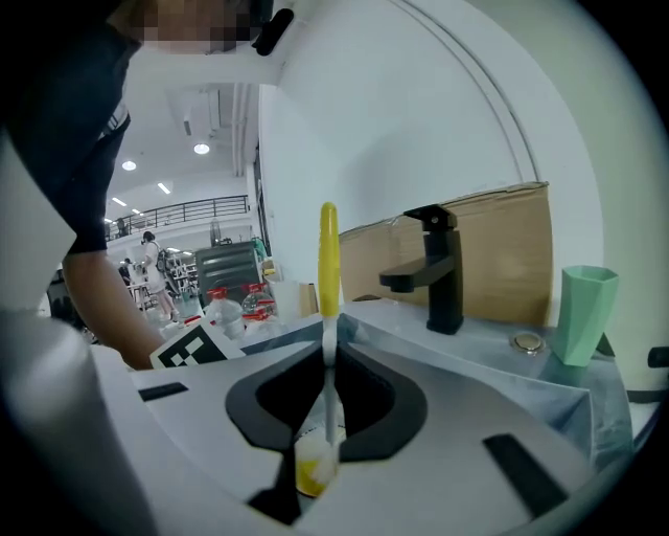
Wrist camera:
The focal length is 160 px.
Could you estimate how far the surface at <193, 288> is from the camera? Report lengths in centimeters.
412.4 centimeters
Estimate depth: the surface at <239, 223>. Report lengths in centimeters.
538.3 centimeters
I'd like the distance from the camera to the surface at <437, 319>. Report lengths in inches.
8.2 inches
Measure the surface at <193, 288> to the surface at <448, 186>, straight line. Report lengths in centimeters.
623.6 centimeters
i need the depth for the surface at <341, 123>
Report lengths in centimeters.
47.7 centimeters
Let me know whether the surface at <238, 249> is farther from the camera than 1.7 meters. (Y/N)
N
